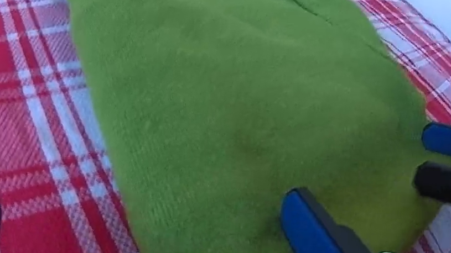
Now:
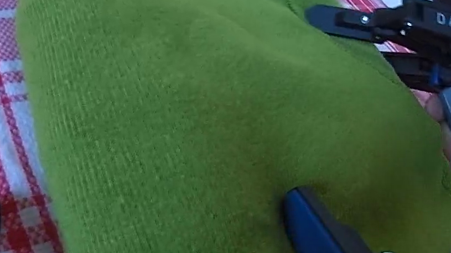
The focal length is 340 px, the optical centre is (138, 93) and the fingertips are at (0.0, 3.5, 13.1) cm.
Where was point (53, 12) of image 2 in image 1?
[98, 22]
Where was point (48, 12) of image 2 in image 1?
[95, 23]
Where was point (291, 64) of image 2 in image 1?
[290, 51]
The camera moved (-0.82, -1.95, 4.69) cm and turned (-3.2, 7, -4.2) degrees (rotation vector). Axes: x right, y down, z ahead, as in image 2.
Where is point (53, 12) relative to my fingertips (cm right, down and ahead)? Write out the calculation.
In image 1: (98, 22)
Lens distortion: too large to triangulate
Depth by eye ~ 12.2 cm
Right of the camera ~ -3.2 cm
Down from the camera ~ -3.0 cm
Offset = (right, down, depth) - fingertips = (-3.2, -3.0, 12.2) - (0.0, 3.5, 13.1) = (-3.2, -6.5, -0.9) cm
Between the fingers? no
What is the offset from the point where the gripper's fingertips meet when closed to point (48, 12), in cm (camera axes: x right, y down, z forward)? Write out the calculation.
In image 1: (95, 23)
Lens distortion: small
With the camera's turn undone = (95, 23) rotated by (3.2, -7, 4.2) degrees = (57, -4)
Parallax in y = -4 - 12 = -16 px
Pixels from centre = -4 - 93 = -97 px
Depth = (focal length * move down - pixels from centre * move ahead) / parallax = (340 * (-1.95) - (-97) * 4.69) / (-16) = (-663 - (-454.93)) / (-16) = -208.07 / (-16) = 13.0 cm
Right of the camera ~ -3.6 cm
Down from the camera ~ -3.2 cm
Offset = (right, down, depth) - fingertips = (-3.6, -3.2, 13.0) - (0.0, 3.5, 13.1) = (-3.6, -6.7, -0.1) cm
Between the fingers? no
